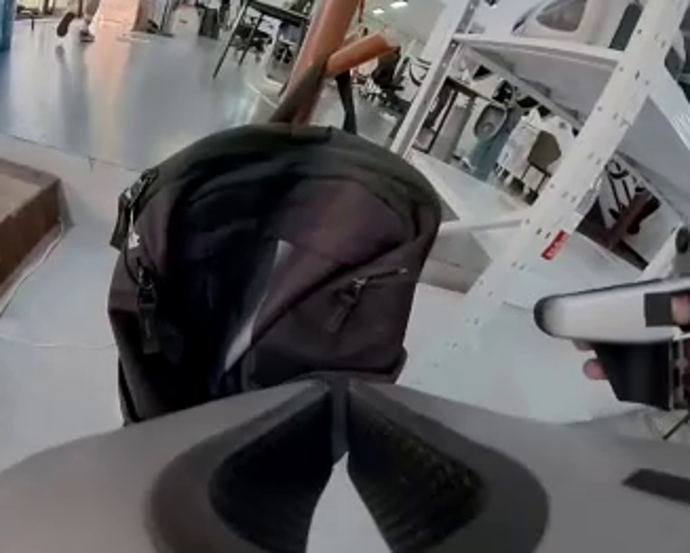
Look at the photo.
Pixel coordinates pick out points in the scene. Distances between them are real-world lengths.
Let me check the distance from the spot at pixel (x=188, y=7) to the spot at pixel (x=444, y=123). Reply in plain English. About 437.6 cm apart.
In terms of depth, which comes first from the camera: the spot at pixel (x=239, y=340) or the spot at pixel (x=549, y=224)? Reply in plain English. The spot at pixel (x=239, y=340) sits closer.
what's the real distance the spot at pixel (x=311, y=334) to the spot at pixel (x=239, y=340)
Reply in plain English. 6.5 cm or so.
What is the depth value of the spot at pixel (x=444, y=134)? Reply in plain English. About 333.4 cm.
